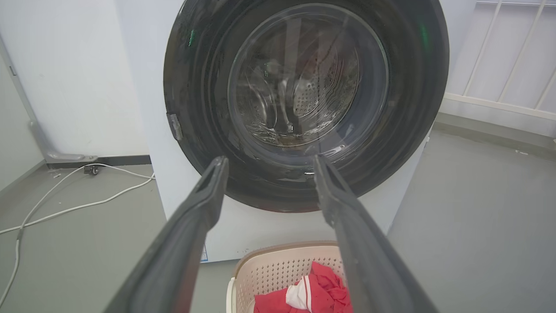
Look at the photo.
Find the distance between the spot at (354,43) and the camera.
15.2 inches

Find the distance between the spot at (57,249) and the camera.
26.7 inches

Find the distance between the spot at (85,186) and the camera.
37.5 inches

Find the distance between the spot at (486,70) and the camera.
55.2 inches

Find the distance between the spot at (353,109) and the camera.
18.9 inches

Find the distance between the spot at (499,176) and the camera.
42.1 inches

